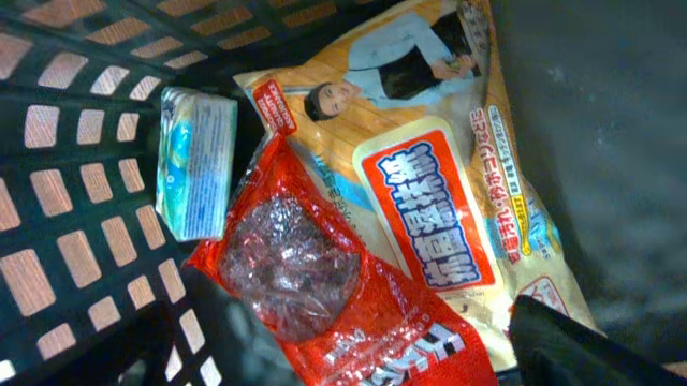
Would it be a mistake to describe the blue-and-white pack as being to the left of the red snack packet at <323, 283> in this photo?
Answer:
no
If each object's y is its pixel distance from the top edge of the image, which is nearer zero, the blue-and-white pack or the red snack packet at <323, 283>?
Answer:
the blue-and-white pack
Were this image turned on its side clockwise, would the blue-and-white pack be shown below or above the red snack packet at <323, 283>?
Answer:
above
